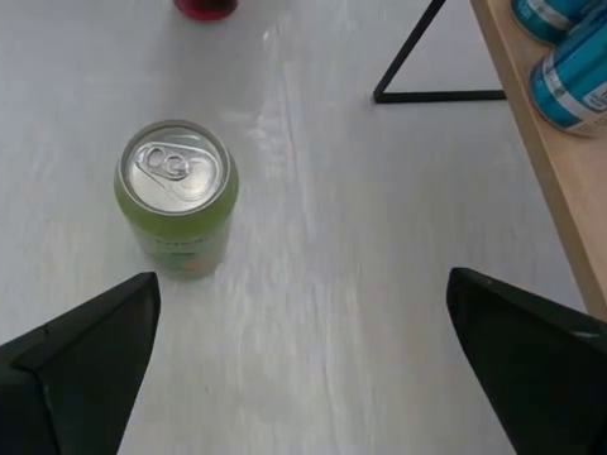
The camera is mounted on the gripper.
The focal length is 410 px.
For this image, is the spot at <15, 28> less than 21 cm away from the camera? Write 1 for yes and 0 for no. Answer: 0
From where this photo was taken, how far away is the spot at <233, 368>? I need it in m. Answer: Around 0.298 m.
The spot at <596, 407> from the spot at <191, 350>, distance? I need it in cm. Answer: Around 26.8 cm.
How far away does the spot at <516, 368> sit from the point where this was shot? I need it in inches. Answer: Around 3.3 in.
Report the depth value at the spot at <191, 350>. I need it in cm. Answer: Around 29.5 cm.
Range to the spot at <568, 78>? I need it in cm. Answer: Around 21.0 cm.
